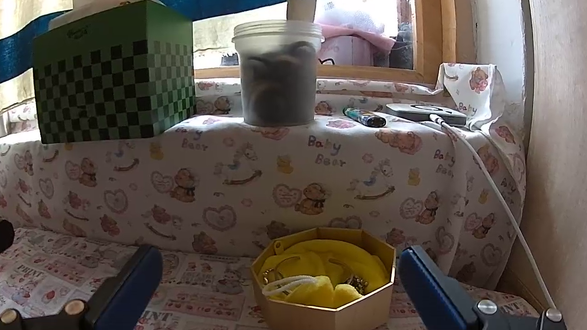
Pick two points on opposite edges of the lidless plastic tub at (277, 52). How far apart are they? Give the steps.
Physical span ≈ 7.6 cm
Edges: (241, 75), (316, 71)
Span in the image = √((316 − 241)² + (75 − 71)²) = 75 px
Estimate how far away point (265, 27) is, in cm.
23.8
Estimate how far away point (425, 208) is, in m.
0.27
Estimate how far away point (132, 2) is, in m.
0.20
